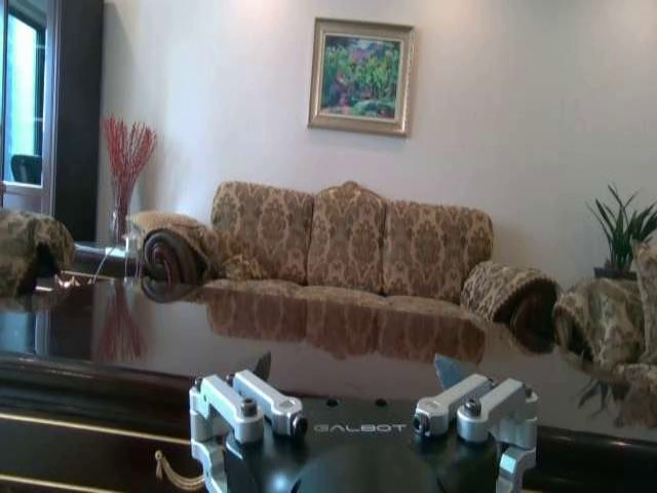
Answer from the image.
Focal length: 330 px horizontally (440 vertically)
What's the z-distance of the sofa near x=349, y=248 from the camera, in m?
2.39 metres.
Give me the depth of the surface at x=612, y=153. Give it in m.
2.58 metres.
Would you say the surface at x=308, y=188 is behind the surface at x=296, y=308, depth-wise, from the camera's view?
Yes.
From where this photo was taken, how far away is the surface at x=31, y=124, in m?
2.68 metres.
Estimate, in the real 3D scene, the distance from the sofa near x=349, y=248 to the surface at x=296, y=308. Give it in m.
1.19 metres.
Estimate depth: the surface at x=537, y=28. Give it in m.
2.61 metres.
